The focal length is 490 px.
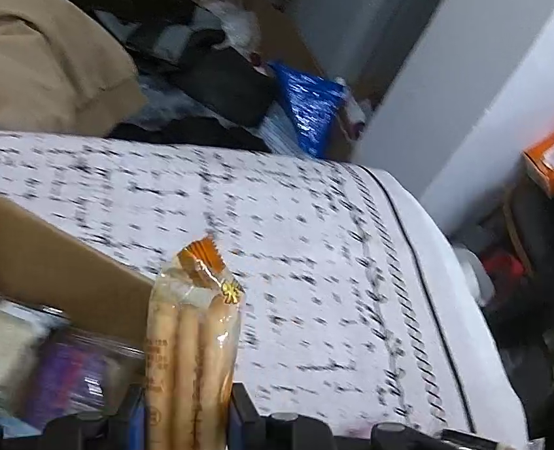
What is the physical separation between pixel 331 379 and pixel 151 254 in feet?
0.55

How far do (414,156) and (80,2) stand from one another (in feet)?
2.98

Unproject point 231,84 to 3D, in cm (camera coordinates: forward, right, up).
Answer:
(128.6, -11.2, 38.1)

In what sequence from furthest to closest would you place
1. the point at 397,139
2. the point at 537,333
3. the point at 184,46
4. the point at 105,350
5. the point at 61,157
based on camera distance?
the point at 184,46 > the point at 397,139 > the point at 537,333 > the point at 61,157 > the point at 105,350

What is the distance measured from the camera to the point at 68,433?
0.273 feet

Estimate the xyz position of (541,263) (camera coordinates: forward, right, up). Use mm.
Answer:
(720, 441, -51)

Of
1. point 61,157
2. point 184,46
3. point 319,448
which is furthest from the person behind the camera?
point 184,46

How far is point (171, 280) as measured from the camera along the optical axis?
0.13 meters

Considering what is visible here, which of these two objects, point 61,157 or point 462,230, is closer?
point 61,157

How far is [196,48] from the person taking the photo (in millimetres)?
1278

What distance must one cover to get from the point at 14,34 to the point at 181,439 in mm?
668

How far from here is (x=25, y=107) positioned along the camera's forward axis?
0.51 m

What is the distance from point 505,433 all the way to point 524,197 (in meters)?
0.58

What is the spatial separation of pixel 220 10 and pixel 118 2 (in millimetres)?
516

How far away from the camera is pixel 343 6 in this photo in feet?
4.17

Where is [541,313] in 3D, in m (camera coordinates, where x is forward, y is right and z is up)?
(0.683, 0.424, -0.124)

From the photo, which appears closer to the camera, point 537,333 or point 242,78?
point 537,333

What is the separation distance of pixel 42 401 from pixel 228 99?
1.12 m

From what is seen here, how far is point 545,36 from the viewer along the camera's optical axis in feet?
2.14

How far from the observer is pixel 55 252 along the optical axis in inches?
9.46

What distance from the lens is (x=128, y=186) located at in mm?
394

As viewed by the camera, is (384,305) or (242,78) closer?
(384,305)

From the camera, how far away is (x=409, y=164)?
3.046ft
